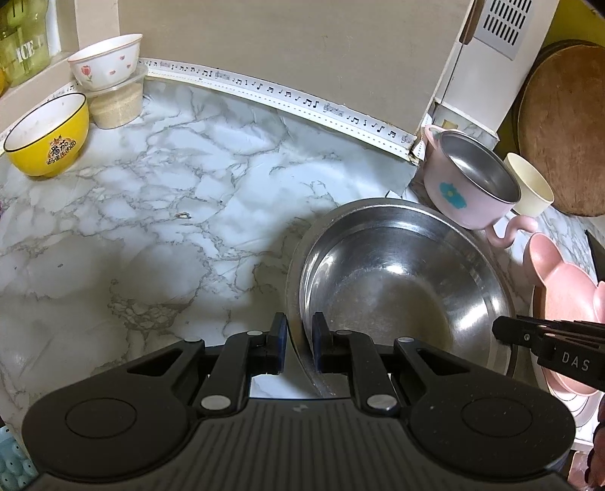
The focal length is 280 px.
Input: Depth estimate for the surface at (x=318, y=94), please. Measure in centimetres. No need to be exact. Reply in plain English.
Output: The surface at (x=318, y=94) lies at roughly 28 centimetres from the camera.
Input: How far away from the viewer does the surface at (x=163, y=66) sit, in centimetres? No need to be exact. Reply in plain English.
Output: The surface at (x=163, y=66) is at a depth of 32 centimetres.
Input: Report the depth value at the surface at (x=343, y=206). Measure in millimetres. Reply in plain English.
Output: The z-distance from the camera to the surface at (x=343, y=206) is 207 millimetres.
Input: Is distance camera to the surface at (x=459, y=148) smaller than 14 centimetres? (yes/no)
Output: no
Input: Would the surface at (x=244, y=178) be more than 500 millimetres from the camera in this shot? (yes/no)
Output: no
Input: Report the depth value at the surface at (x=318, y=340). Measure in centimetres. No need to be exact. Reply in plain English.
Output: The z-distance from the camera to the surface at (x=318, y=340) is 11 centimetres.
